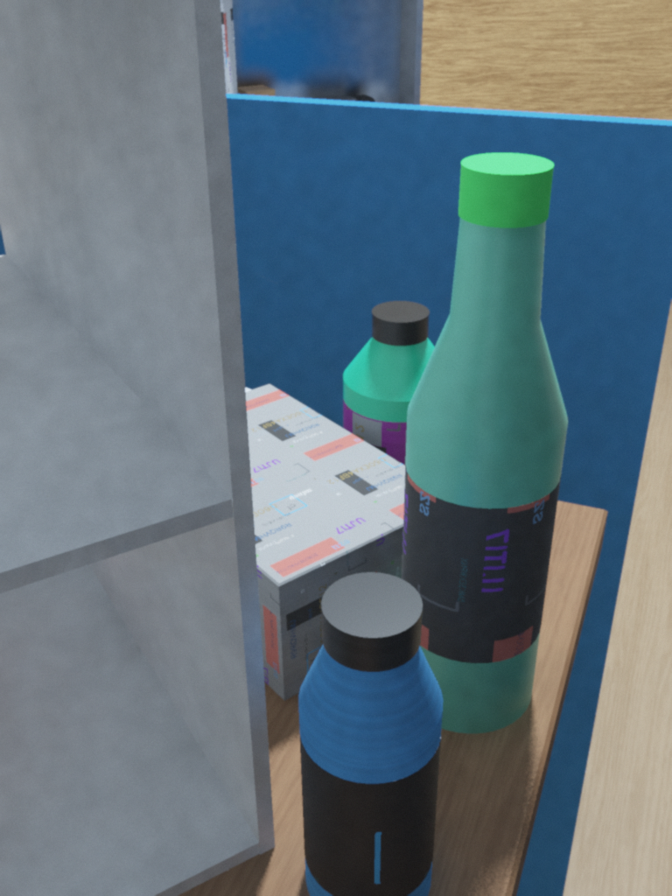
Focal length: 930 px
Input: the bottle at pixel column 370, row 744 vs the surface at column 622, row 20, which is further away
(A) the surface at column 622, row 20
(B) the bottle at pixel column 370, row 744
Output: (A)
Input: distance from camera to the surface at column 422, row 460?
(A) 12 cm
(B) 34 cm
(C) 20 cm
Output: (B)
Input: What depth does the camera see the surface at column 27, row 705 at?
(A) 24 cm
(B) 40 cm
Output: (B)
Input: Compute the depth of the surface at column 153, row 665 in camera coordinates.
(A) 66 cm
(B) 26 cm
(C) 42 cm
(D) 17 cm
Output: (C)
